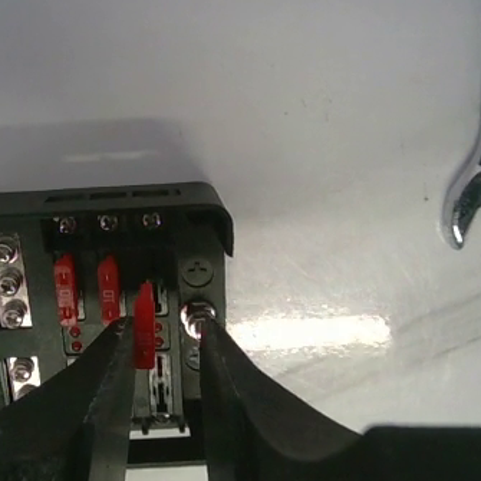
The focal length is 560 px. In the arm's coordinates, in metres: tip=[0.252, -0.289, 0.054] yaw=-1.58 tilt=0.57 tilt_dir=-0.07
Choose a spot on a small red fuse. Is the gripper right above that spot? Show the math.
Small red fuse: at (66, 273)
Where the gripper would land: (142, 314)
Offset right in the image ≈ -0.021 m
Offset up in the image ≈ 0.011 m
Image right, in the arm's axes = (cos(yaw), sin(yaw)) = (cos(-1.58), sin(-1.58)) = (-0.009, -1.000)
Image up, in the arm's axes = (-sin(yaw), cos(yaw)) = (1.000, -0.009)
Move = offset right * image right + offset up * image up = -0.021 * (-0.009, -1.000) + 0.011 * (1.000, -0.009) = (0.011, 0.021) m
New position = tip + move = (0.252, -0.289) + (0.011, 0.021) = (0.263, -0.268) m
Length of the move = sqrt(0.011^2 + 0.021^2) = 0.024 m
Lined up (within 0.02 m)? 0.024 >= 0.02, so no
